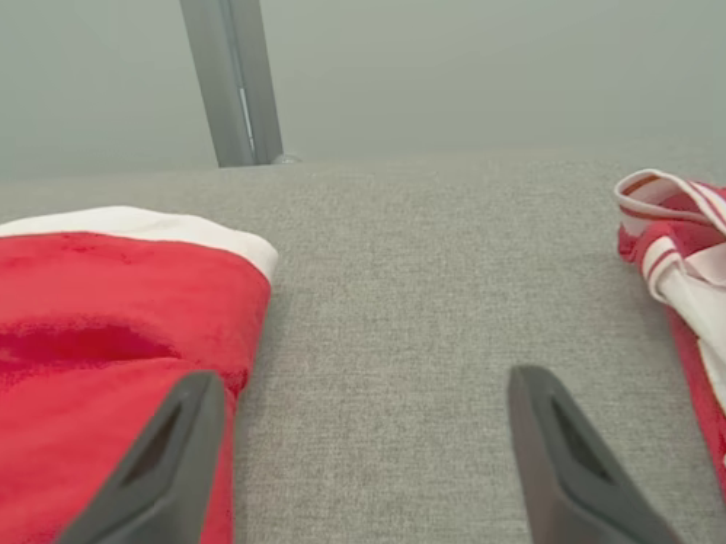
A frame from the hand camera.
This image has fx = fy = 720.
(1) how far between the spot at pixel (486, 89) and the spot at pixel (575, 380)
Report lengths in meters.
Solution: 0.520 meters
(2) Quick one: depth of the spot at pixel (450, 162)? Report lengths in meters.
Solution: 0.420 meters
(3) Which sits further from the lens, the spot at pixel (610, 517) or the spot at pixel (63, 146)?
Solution: The spot at pixel (63, 146)
(4) How much further away from here is the spot at pixel (575, 380) than the spot at pixel (367, 537)? Report lengths in meters.
Solution: 0.046 meters
(5) What's the spatial distance between the spot at pixel (63, 146) and the spot at pixel (450, 162)? Report lengths in meters.
Solution: 0.511 meters
(6) The spot at pixel (454, 296) closer than 0.2 meters to the lens? Answer yes or no.
Solution: No
(7) Tell me the distance from the viewpoint to the spot at pixel (486, 89). Report lengths in meters.
Solution: 0.714 meters
